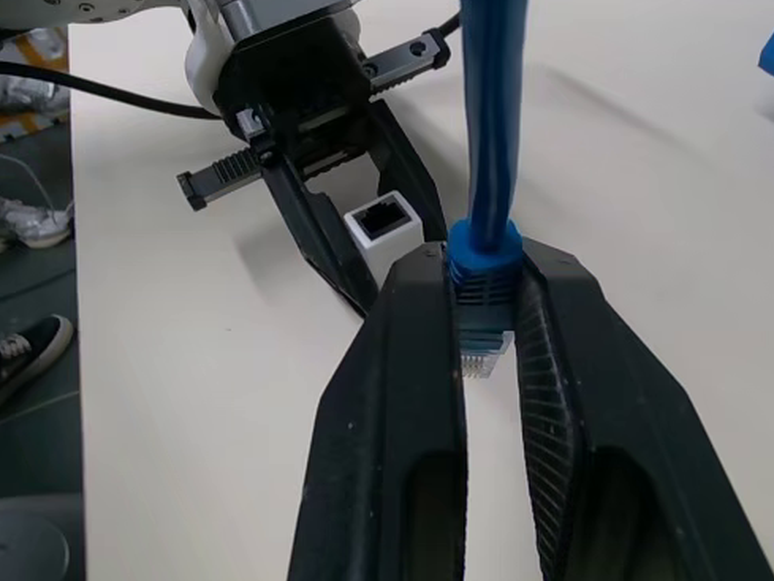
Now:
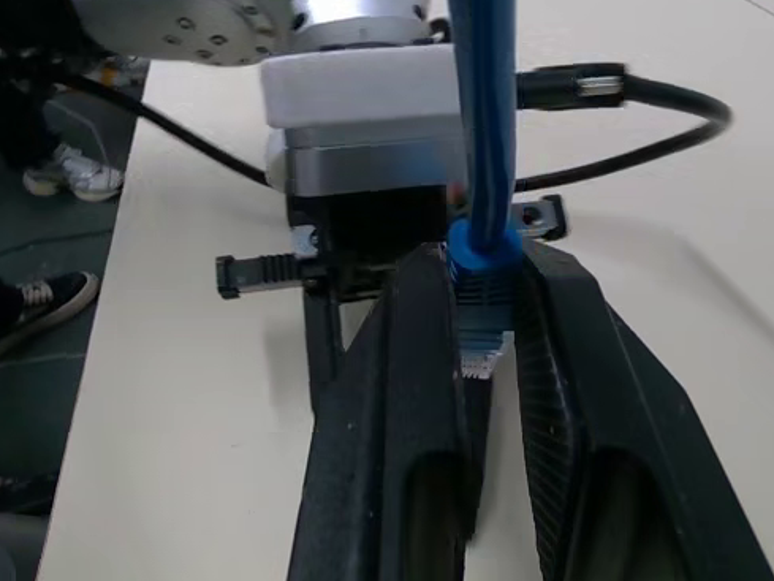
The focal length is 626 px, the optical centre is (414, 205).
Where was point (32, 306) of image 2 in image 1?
[11, 359]
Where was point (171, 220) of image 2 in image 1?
[126, 181]
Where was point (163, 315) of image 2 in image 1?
[140, 255]
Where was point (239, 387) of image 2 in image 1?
[222, 288]
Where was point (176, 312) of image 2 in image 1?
[151, 250]
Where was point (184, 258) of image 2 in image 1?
[146, 207]
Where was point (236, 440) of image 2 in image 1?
[230, 327]
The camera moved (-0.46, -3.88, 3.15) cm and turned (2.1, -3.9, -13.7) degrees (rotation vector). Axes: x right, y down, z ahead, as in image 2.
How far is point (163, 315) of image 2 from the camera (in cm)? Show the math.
In image 1: (140, 255)
Lens distortion: small
Corrected for the turn = (140, 255) rotated by (-2.1, 3.9, 13.7) degrees = (182, 217)
Parallax in y = 217 - 315 = -98 px
Pixels from centre = 217 - 205 = 12 px
Depth = (focal length * move down - pixels from centre * move ahead) / parallax = (626 * (-3.88) - 12 * 3.15) / (-98) = (-2428.88 - 37.8) / (-98) = -2466.68 / (-98) = 25.2 cm
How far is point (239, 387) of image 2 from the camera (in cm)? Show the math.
In image 1: (222, 288)
Lens distortion: small
Corrected for the turn = (222, 288) rotated by (-2.1, 3.9, 13.7) degrees = (250, 267)
Parallax in y = 267 - 387 = -120 px
Pixels from centre = 267 - 205 = 62 px
Depth = (focal length * move down - pixels from centre * move ahead) / parallax = (626 * (-3.88) - 62 * 3.15) / (-120) = (-2428.88 - 195.3) / (-120) = -2624.18 / (-120) = 21.9 cm
